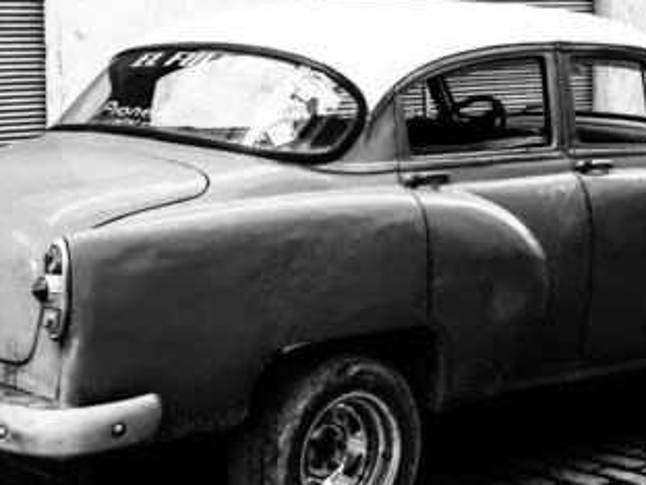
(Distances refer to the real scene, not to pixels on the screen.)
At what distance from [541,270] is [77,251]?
1.77 metres

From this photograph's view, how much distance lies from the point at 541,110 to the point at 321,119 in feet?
3.36

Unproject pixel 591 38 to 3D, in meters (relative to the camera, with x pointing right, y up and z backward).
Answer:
(1.05, 0.80, -5.84)

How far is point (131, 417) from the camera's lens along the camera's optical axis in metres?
4.22

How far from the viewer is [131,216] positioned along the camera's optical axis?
4.39 metres

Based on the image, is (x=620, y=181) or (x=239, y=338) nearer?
(x=239, y=338)

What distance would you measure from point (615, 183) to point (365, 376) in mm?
1442

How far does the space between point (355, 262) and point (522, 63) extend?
1.34 m

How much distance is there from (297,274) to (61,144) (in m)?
1.24

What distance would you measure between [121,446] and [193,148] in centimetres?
122

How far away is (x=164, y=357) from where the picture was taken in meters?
4.31

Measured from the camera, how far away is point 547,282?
5240 mm

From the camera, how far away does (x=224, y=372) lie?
4.43 metres

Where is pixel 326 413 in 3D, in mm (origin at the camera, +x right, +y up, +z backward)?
(10, -536, -4753)

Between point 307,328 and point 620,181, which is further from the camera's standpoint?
point 620,181

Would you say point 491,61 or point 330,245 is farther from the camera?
point 491,61

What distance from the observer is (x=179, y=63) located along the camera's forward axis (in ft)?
18.2

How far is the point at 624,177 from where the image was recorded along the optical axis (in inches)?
223

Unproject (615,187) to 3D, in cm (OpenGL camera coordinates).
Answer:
(110, 21, -560)

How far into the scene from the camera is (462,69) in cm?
536

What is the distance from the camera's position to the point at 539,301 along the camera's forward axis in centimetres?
519
